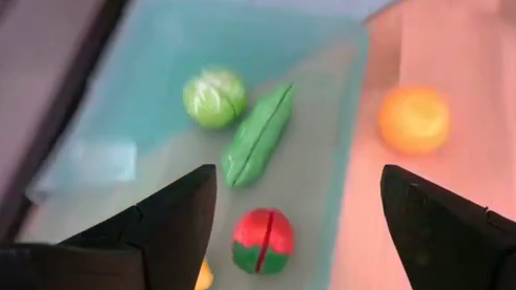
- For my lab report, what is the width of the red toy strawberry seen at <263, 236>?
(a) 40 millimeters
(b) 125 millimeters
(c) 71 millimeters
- a
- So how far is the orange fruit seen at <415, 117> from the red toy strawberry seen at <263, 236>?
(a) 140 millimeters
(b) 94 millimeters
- a
